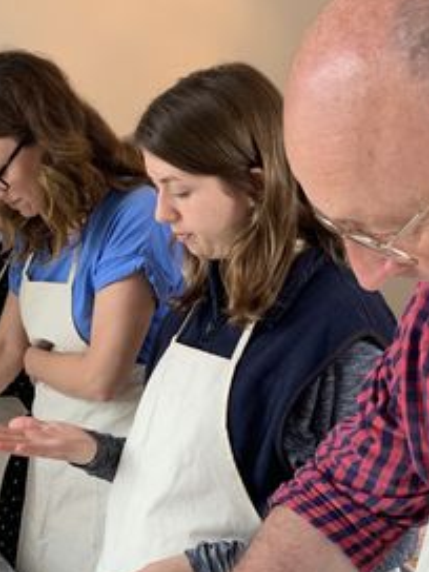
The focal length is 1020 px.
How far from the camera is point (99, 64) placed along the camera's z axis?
4439mm

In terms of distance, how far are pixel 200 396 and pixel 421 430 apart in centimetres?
44

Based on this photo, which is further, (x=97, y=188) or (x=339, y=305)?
(x=97, y=188)

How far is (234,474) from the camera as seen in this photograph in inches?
52.2

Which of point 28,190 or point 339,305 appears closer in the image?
point 339,305

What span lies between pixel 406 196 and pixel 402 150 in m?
0.03

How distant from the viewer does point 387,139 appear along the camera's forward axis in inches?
27.3

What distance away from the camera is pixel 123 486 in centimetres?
149

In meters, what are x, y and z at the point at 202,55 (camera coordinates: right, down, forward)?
(-0.06, -1.03, 4.71)

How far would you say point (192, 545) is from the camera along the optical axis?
1.35 m

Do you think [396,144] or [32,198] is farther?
[32,198]

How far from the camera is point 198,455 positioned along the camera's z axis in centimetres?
134

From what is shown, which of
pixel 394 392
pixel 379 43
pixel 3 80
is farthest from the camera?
pixel 3 80

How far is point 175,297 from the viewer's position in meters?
1.58

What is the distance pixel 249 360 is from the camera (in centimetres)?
133

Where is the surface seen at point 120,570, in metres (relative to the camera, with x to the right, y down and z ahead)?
(-0.13, 0.41, 1.42)

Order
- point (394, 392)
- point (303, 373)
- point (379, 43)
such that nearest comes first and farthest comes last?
point (379, 43)
point (394, 392)
point (303, 373)

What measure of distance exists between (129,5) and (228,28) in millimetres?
507

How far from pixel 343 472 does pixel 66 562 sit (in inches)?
35.9

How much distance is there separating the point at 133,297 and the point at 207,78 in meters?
0.43

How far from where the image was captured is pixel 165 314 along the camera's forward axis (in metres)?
1.72

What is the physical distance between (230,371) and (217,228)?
0.62ft

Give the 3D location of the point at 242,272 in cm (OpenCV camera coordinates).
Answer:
(4, -2, 132)
